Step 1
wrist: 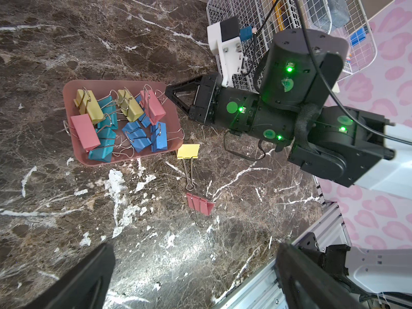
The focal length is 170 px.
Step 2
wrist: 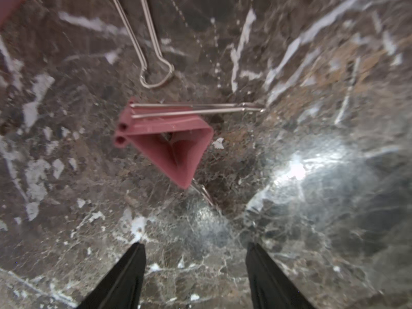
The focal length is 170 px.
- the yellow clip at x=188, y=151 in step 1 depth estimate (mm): 373
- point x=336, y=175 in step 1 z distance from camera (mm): 204
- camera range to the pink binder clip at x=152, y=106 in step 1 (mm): 314
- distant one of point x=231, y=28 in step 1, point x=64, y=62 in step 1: point x=64, y=62 in step 1
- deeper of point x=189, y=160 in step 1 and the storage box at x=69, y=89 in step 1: point x=189, y=160 in step 1
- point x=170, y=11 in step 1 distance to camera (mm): 442
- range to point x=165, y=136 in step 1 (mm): 333
